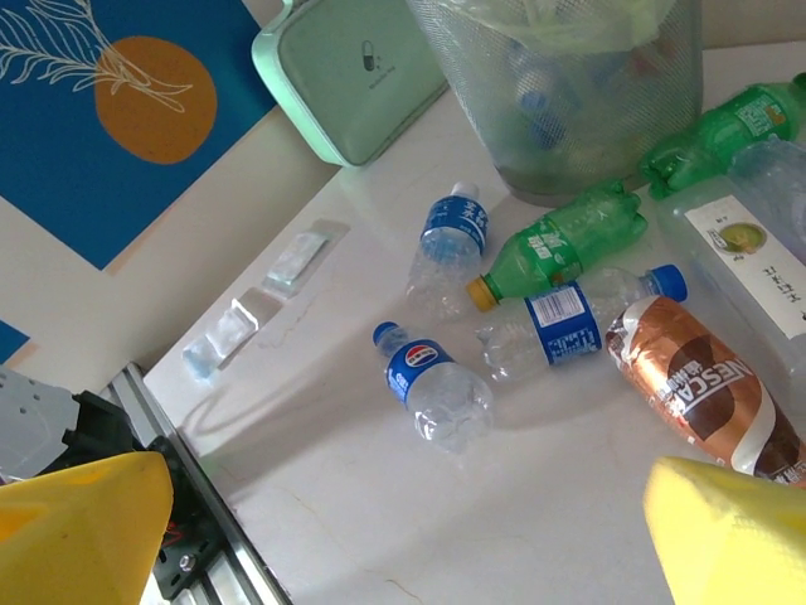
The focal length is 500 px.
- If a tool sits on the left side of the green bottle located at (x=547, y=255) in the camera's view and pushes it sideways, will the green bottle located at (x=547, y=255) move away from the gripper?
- Yes
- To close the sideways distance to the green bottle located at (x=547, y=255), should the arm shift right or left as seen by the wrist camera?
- Right
